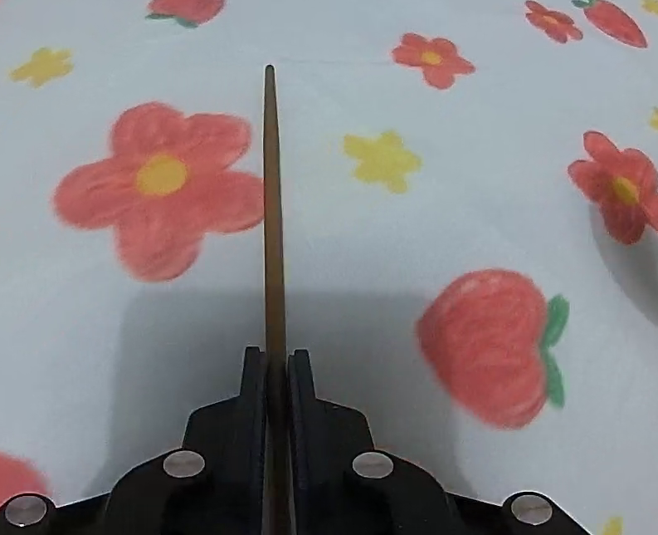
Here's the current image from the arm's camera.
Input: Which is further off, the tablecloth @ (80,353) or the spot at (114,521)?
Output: the tablecloth @ (80,353)
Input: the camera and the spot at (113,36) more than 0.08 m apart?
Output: yes
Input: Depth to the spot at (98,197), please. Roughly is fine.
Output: 0.15 m
